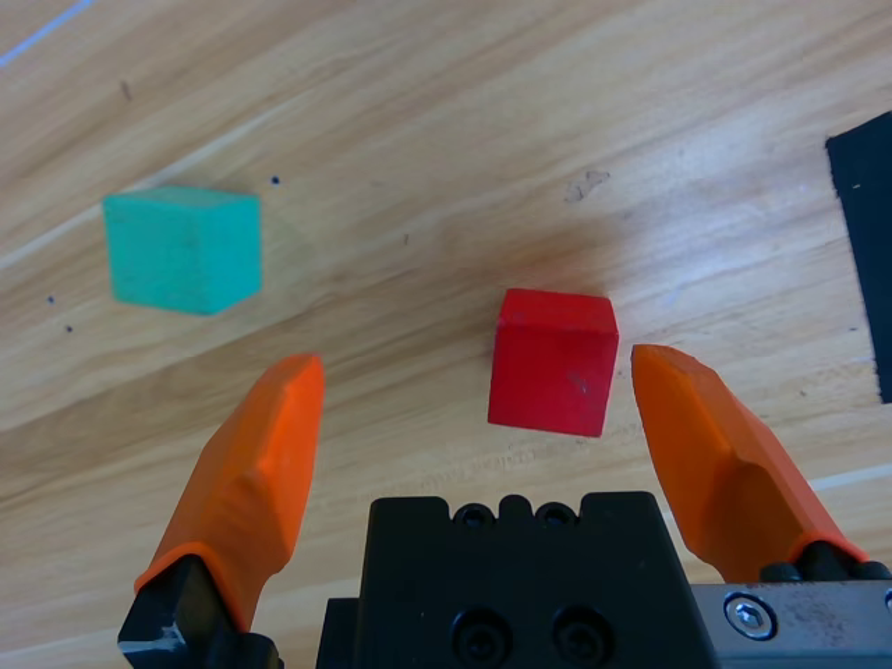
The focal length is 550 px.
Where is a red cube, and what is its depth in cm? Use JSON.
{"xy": [555, 364], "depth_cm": 18.3}
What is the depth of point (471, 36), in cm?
19.0
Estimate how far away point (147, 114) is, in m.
0.222
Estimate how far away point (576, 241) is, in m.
0.208
